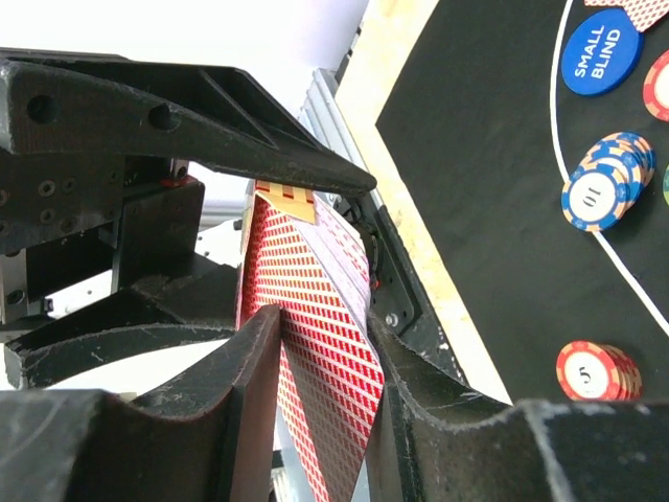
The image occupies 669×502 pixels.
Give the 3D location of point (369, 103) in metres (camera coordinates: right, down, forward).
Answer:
(0.040, -0.170, 0.526)

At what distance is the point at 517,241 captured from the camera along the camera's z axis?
34.1 cm

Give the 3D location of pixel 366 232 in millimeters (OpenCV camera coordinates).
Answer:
(34, -20, 494)

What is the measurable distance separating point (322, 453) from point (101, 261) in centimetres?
13.0

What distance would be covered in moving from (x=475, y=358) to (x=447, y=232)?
11.1 centimetres

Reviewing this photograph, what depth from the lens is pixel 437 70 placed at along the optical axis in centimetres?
41.9

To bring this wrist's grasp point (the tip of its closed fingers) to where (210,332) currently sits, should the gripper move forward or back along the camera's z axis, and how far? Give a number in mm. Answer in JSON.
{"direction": "forward", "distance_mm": 39}

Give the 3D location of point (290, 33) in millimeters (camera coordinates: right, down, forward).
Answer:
(-59, -284, 595)

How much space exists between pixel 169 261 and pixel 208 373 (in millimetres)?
139

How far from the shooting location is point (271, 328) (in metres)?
0.12

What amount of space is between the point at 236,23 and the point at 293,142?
46.8 centimetres

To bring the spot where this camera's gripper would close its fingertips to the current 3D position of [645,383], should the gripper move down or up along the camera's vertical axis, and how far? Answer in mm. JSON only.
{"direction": "down", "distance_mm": 48}

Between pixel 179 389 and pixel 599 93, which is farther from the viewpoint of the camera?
pixel 599 93

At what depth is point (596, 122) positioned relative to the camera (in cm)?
28.6

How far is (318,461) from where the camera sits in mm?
119

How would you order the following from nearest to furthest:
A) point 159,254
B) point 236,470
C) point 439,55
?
point 236,470
point 159,254
point 439,55

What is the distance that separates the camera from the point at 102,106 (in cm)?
12.6

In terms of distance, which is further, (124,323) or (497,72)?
(497,72)

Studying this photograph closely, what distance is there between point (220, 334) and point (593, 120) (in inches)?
10.24

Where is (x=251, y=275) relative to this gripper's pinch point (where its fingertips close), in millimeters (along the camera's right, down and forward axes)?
(-25, -19, 19)

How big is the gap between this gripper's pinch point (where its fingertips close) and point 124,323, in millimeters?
81

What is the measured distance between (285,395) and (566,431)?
0.387ft

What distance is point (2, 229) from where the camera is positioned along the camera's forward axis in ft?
0.44

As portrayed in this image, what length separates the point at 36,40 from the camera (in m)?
0.51

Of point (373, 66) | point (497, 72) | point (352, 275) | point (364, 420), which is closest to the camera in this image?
point (364, 420)

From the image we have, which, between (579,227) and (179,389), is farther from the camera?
(579,227)

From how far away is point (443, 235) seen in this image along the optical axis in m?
0.42
